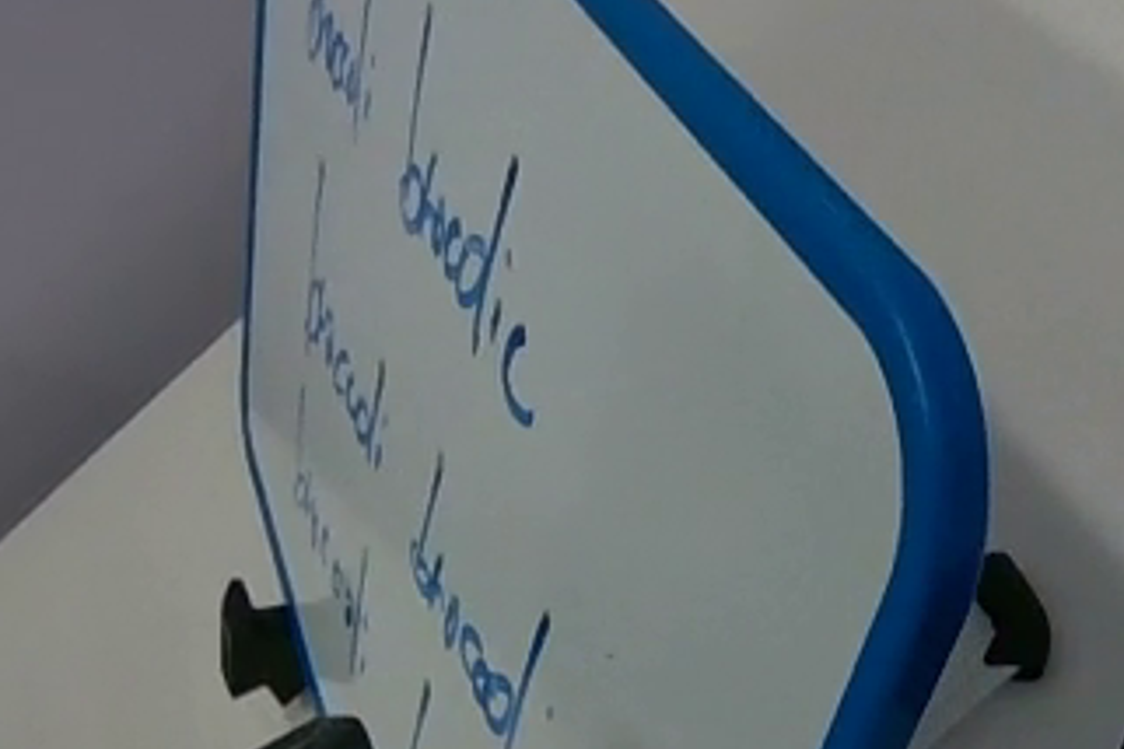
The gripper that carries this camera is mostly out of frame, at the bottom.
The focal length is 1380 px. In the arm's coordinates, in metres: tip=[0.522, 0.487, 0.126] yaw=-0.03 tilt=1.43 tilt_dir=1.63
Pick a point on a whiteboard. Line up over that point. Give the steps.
Whiteboard: at (618, 432)
Spot straight below the gripper: (718, 725)
Offset right in the image ≈ -0.007 m
Offset up in the image ≈ 0.034 m
Image right, in the arm's axes = (cos(yaw), sin(yaw)) = (cos(-0.03), sin(-0.03)) = (1.000, -0.030)
Image up, in the arm's axes = (-sin(yaw), cos(yaw)) = (0.030, 1.000)
Move = offset right × image right + offset up × image up = -0.007 × (1.000, -0.030) + 0.034 × (0.030, 1.000) = (-0.006, 0.034) m
New position = tip + move = (0.522, 0.487) + (-0.006, 0.034) = (0.516, 0.521) m
Length of the move = √((-0.006)² + 0.034²) = 0.035 m
Lined up before the move (within 0.02 m)? 0.035 ≥ 0.02, so no
